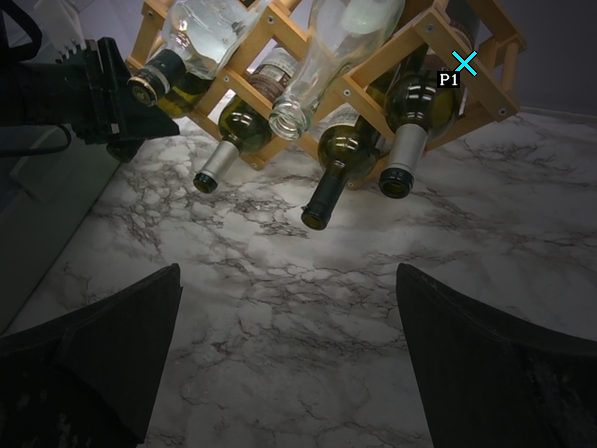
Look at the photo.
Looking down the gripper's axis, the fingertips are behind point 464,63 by 228 millimetres.
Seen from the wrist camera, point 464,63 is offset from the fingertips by 148 millimetres to the right.
